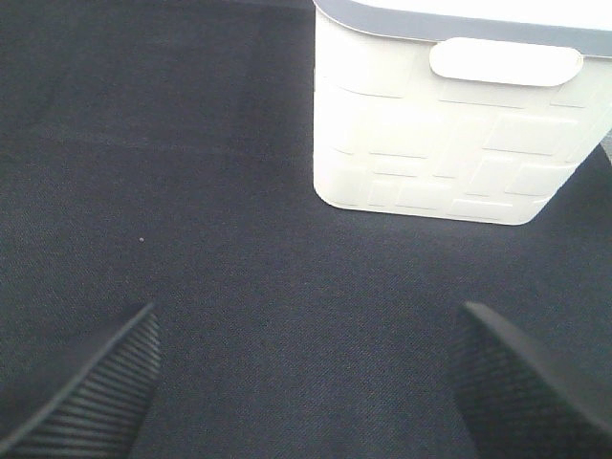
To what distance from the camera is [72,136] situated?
1.611ft

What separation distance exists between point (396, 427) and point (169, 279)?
208 mm

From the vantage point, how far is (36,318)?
36.7 cm

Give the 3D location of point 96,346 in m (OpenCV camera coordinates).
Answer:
(-0.041, 0.026, 0.093)

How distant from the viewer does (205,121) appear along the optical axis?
517 mm

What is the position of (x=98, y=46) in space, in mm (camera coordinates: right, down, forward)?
(-254, -203, 589)

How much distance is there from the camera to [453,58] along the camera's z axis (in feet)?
0.991

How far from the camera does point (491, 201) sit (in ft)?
1.386

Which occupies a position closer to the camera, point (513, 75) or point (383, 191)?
point (513, 75)

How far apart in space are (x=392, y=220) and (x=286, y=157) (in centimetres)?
12.7

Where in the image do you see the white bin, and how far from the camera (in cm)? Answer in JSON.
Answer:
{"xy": [431, 143], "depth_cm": 37.0}

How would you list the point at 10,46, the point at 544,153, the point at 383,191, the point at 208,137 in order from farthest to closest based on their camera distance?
the point at 10,46 > the point at 208,137 > the point at 383,191 > the point at 544,153

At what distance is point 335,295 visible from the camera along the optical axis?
0.395 meters

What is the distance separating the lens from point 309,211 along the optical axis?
0.448 meters

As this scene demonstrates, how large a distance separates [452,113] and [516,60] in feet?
0.185

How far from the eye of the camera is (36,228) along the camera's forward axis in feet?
1.376

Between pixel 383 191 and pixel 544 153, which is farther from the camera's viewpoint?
pixel 383 191

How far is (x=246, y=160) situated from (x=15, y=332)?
0.805 ft
